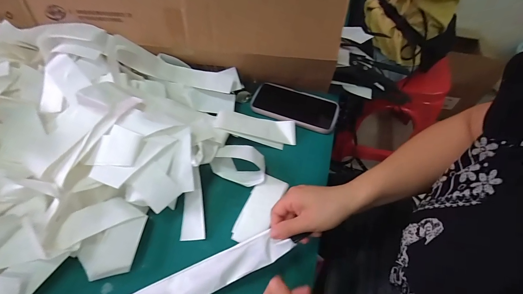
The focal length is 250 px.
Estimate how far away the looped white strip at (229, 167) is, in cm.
42.7
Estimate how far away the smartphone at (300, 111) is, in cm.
50.7
